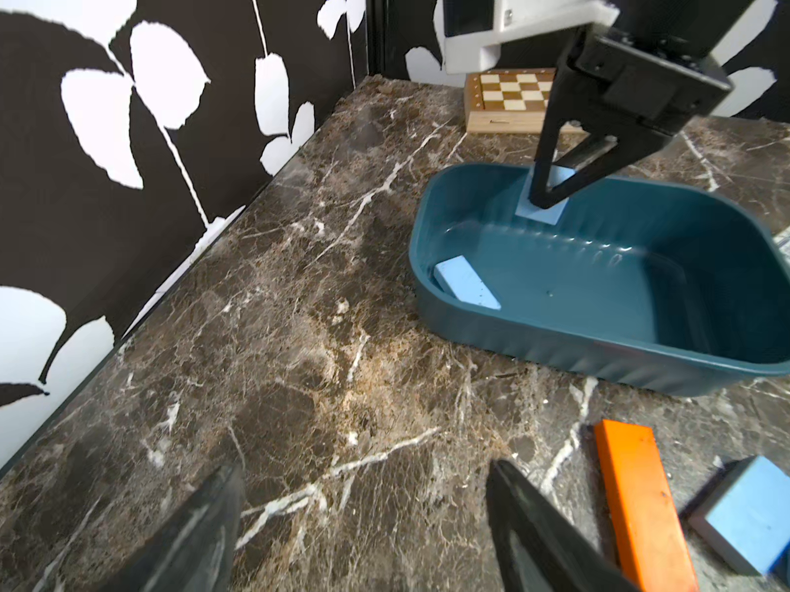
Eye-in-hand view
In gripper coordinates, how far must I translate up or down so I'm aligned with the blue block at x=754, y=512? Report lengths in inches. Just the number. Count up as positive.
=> -4.0
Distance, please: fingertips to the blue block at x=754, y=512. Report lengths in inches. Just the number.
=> 9.8
